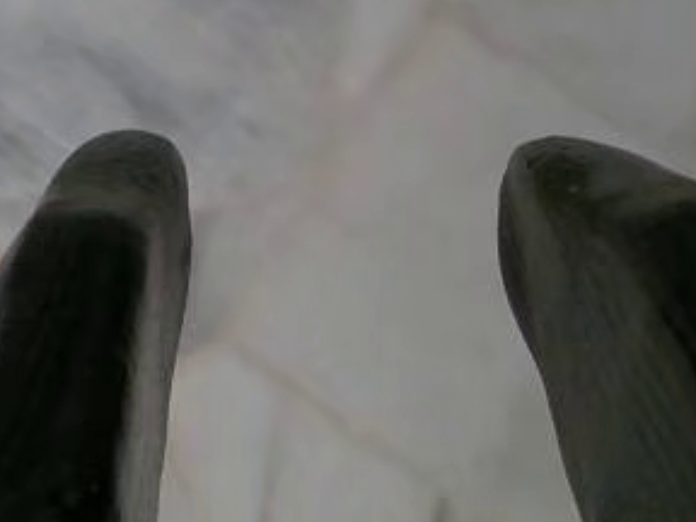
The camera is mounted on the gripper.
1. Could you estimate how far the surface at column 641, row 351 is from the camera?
0.073 meters
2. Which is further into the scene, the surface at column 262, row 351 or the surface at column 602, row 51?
The surface at column 602, row 51
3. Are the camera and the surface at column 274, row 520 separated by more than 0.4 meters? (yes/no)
Yes
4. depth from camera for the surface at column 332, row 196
0.751 meters
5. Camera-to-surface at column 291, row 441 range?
0.729 meters
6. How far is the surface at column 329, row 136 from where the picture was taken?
0.756 meters
